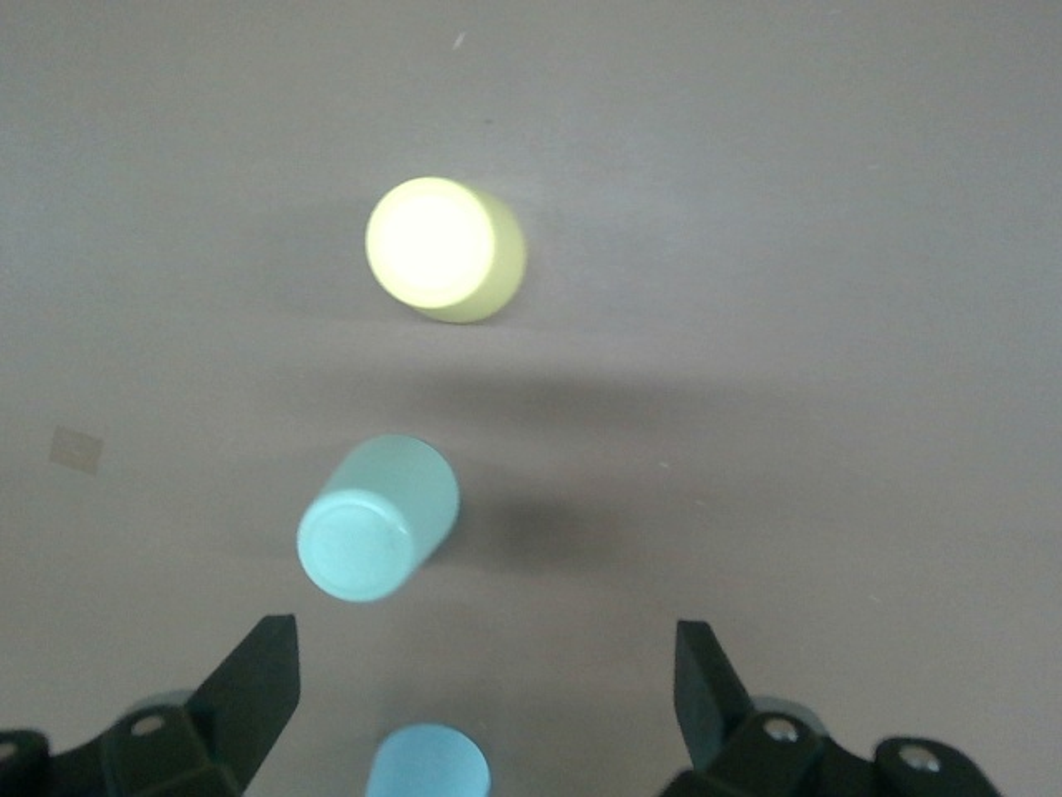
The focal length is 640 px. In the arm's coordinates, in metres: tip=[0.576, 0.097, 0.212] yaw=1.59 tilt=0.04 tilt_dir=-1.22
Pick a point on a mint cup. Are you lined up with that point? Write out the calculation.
Mint cup: at (372, 525)
Where the gripper would land: (527, 456)
Offset right in the picture ≈ -0.067 m
Offset up in the picture ≈ -0.013 m
Picture right, in the arm's axes = (cos(yaw), sin(yaw)) = (cos(1.59), sin(1.59)) = (-0.019, 1.000)
Picture up, in the arm's axes = (-sin(yaw), cos(yaw)) = (-1.000, -0.019)
Move = offset right · picture right + offset up · picture up = -0.067 · (-0.019, 1.000) + (-0.013) · (-1.000, -0.019) = (0.014, -0.067) m
New position = tip + move = (0.576, 0.097) + (0.014, -0.067) = (0.590, 0.030) m
Distance to move = √(0.014² + (-0.067)²) = 0.068 m
Lined up (within 0.02 m)? 0.068 ≥ 0.02, so no
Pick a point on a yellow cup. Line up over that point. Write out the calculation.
Yellow cup: at (440, 249)
Where the gripper would land: (527, 456)
Offset right in the picture ≈ -0.032 m
Offset up in the picture ≈ 0.111 m
Picture right, in the arm's axes = (cos(yaw), sin(yaw)) = (cos(1.59), sin(1.59)) = (-0.019, 1.000)
Picture up, in the arm's axes = (-sin(yaw), cos(yaw)) = (-1.000, -0.019)
Move = offset right · picture right + offset up · picture up = -0.032 · (-0.019, 1.000) + 0.111 · (-1.000, -0.019) = (-0.110, -0.034) m
New position = tip + move = (0.576, 0.097) + (-0.110, -0.034) = (0.466, 0.063) m
Distance to move = √((-0.110)² + (-0.034)²) = 0.115 m
Already lined up (within 0.02 m)? 0.115 ≥ 0.02, so no
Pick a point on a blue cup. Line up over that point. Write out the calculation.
Blue cup: at (428, 764)
Where the gripper would land: (527, 456)
Offset right in the picture ≈ -0.059 m
Offset up in the picture ≈ -0.178 m
Picture right, in the arm's axes = (cos(yaw), sin(yaw)) = (cos(1.59), sin(1.59)) = (-0.019, 1.000)
Picture up, in the arm's axes = (-sin(yaw), cos(yaw)) = (-1.000, -0.019)
Move = offset right · picture right + offset up · picture up = -0.059 · (-0.019, 1.000) + (-0.178) · (-1.000, -0.019) = (0.179, -0.056) m
New position = tip + move = (0.576, 0.097) + (0.179, -0.056) = (0.755, 0.041) m
Distance to move = √(0.179² + (-0.056)²) = 0.188 m
Already lined up (within 0.02 m)? 0.188 ≥ 0.02, so no
